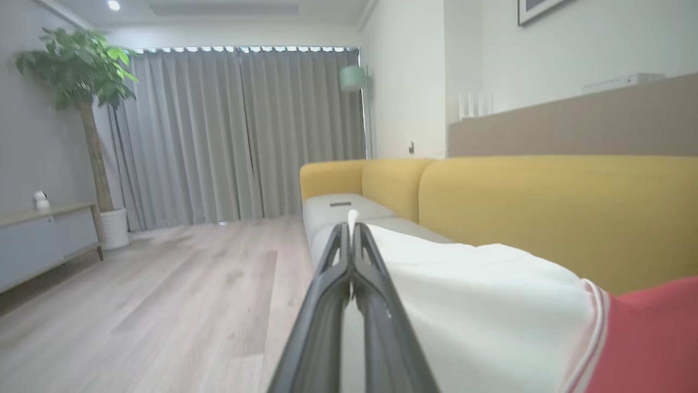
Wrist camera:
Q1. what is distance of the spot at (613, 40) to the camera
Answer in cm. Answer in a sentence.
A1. The distance from the camera to the spot at (613, 40) is 100.1cm.

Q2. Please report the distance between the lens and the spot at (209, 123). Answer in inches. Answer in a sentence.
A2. The estimated depth of the spot at (209, 123) from the camera is 125.9in.

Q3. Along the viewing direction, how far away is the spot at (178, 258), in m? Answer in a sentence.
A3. Relative to the camera, the spot at (178, 258) sits at a depth of 2.137m.

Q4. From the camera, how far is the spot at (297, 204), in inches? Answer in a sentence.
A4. The range from the camera to the spot at (297, 204) is 141.3in.

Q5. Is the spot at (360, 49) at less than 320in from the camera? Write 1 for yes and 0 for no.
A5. 1

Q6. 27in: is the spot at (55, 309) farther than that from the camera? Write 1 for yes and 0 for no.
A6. 1

